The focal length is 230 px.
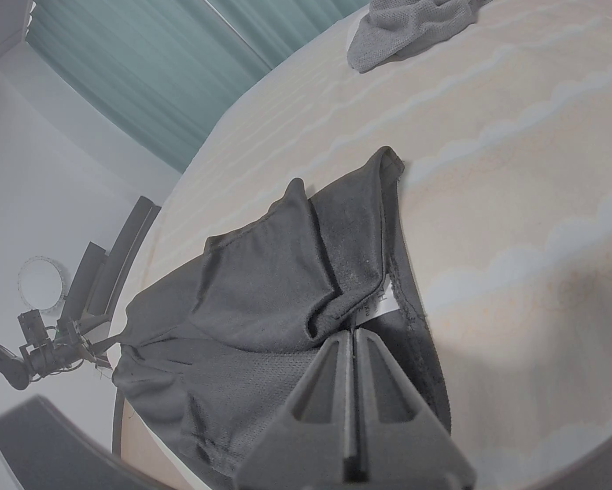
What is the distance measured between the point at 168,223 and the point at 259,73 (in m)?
1.352

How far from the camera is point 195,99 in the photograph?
1.586 metres

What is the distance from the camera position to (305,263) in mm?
145

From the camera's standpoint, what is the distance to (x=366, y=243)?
0.398ft

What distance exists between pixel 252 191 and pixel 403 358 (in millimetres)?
251

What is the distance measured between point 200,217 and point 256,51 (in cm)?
146.7

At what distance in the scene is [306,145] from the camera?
0.245 meters

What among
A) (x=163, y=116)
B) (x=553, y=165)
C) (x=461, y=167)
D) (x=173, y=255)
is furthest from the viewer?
(x=163, y=116)

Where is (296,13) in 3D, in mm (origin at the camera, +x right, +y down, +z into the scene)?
(-124, -1344, 954)

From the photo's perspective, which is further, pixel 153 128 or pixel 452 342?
pixel 153 128

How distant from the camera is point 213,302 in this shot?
0.688 feet

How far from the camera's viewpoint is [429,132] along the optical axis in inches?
5.15

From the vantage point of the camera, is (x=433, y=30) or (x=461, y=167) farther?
(x=433, y=30)

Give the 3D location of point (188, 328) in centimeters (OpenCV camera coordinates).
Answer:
(-12.4, 8.8, 22.7)

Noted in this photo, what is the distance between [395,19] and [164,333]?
0.468 meters

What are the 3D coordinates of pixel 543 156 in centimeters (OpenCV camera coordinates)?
(11.9, -4.2, 7.1)

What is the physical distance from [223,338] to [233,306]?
2.7 centimetres

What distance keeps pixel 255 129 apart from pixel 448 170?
42.1cm

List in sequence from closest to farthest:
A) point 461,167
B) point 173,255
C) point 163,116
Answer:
point 461,167 → point 173,255 → point 163,116

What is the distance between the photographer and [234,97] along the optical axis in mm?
1536

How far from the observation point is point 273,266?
16.9 cm

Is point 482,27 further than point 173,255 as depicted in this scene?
No

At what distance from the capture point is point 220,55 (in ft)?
4.096
